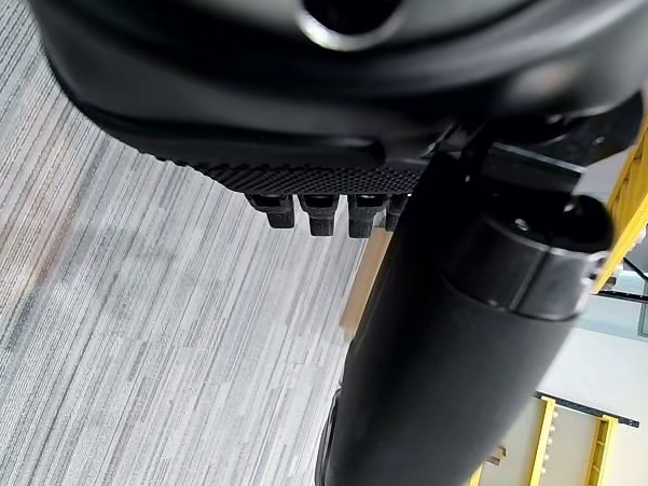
- Say the depth of the point at (85,262). Report lengths in meters. Tell me briefly.
- Roughly 0.597 m.
- How far away does the point at (258,366) sit from the point where this was shot (meters)? Tell me briefly.
- Somewhere near 1.019 m.
- Find the depth of the point at (266,263). Report lengths in meters. Tell me briefly.
- 0.976 m or so.
- What's the camera's distance to the point at (263,466) (meters)? Tell me briefly.
- 1.129 m or so.
